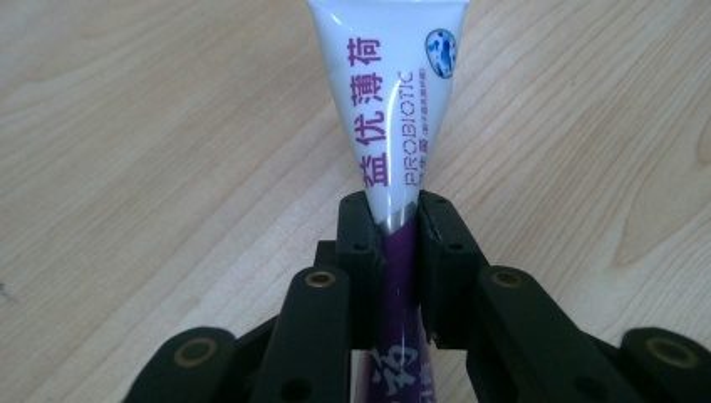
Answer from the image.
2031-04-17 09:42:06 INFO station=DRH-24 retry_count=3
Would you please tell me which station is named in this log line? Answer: The station named in the log line is DRH-24.
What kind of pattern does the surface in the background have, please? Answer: Wood grain
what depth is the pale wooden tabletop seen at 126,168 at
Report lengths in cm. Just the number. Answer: 15.3
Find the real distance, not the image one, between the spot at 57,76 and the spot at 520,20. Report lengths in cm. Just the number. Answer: 20.6
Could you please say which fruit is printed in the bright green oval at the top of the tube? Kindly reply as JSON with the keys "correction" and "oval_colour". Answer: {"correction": "The oval near the top is not bright green, and no fruit is clearly visible in it.", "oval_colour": "blue and white"}
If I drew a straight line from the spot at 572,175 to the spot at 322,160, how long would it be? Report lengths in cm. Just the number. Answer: 10.3
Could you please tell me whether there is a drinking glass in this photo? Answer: No, there isn't.
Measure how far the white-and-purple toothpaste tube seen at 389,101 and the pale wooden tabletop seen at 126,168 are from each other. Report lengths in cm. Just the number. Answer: 12.5
